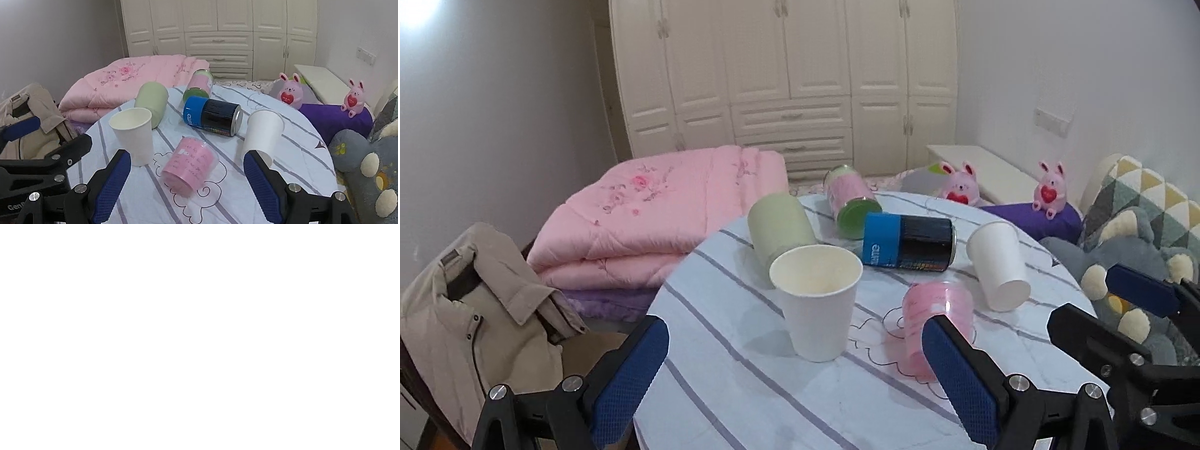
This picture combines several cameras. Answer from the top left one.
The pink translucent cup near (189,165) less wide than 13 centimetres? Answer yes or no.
yes
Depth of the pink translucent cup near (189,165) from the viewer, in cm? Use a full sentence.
The distance from the camera to the pink translucent cup near (189,165) is 22.6 centimetres.
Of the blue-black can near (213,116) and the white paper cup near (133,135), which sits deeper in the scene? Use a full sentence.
Comparing how far the blue-black can near (213,116) and the white paper cup near (133,135) are from the camera, the farther is the blue-black can.
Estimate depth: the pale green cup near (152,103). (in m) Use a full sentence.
Along the camera's viewing axis, the pale green cup near (152,103) is 0.380 metres out.
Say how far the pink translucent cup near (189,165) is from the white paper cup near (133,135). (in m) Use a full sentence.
The pink translucent cup near (189,165) and the white paper cup near (133,135) sit about 0.096 metres from each other.
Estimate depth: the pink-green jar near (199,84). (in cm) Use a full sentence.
From the viewpoint of this photo, the pink-green jar near (199,84) is 43.0 centimetres away.
